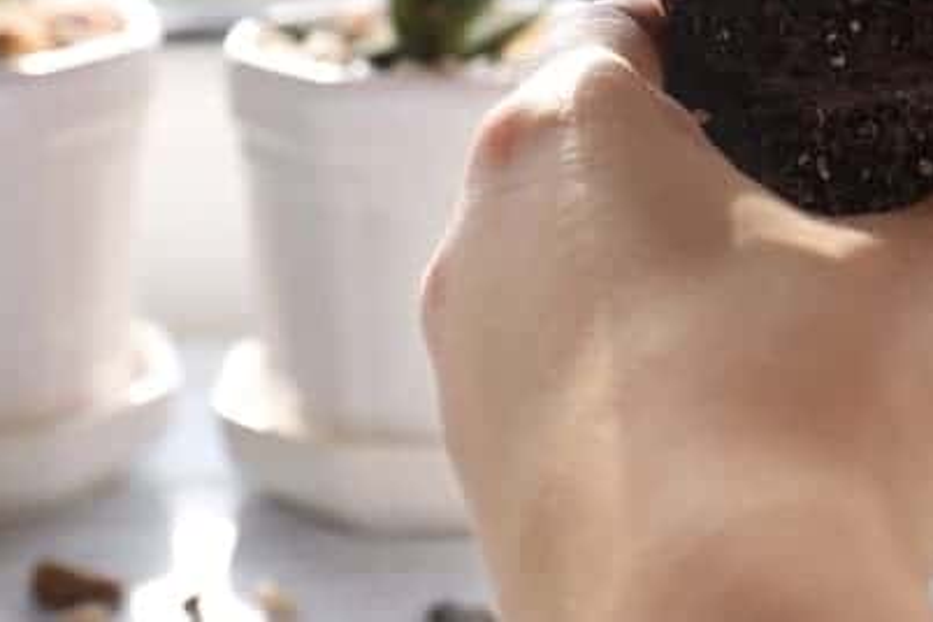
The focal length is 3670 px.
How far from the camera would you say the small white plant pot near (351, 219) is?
around 76 centimetres
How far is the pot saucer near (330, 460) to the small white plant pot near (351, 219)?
around 5 centimetres
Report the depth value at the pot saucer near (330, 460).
around 76 centimetres
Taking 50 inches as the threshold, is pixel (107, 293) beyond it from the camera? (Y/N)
N
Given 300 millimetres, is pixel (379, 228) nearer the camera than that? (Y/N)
N
